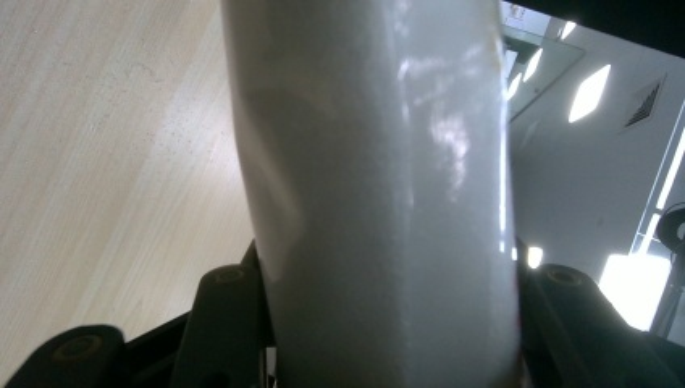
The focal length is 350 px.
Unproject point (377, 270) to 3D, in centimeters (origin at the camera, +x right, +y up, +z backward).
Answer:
(0.7, -1.4, -6.4)

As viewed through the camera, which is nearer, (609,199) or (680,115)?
(680,115)

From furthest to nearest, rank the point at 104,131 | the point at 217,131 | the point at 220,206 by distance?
1. the point at 220,206
2. the point at 217,131
3. the point at 104,131

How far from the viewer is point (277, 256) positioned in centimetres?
7.1

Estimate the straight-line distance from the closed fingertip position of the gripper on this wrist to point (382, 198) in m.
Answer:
0.051

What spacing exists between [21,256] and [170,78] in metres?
0.123

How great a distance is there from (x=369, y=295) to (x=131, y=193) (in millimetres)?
212

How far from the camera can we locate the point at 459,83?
2.50 inches

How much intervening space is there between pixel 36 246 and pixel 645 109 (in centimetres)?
305.4

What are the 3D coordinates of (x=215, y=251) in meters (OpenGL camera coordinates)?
(-0.137, -0.061, -0.382)

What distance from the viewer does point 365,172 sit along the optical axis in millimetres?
62

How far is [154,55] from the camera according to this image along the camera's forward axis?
198 millimetres

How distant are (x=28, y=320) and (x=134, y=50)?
15.6 cm

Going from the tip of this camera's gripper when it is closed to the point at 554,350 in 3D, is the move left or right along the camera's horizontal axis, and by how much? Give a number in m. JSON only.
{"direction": "right", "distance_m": 0.028}

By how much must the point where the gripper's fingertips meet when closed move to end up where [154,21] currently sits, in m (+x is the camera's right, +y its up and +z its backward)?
(-0.111, 0.103, -0.077)

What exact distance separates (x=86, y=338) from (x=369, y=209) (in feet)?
0.182

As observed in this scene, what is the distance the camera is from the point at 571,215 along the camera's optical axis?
8.534 ft

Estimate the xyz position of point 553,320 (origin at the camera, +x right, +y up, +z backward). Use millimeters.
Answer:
(39, -23, -63)

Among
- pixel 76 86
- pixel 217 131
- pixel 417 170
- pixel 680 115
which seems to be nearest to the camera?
pixel 417 170

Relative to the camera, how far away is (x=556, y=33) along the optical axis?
2967mm

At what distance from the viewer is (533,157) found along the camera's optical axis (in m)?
3.045

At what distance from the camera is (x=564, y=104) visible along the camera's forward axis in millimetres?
2895

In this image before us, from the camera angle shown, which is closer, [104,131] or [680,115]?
[104,131]

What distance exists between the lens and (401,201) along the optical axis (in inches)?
2.47

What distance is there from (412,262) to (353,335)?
0.018m

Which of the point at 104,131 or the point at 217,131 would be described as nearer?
the point at 104,131

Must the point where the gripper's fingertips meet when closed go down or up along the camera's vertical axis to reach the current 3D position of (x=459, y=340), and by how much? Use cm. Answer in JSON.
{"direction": "down", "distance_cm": 2.0}
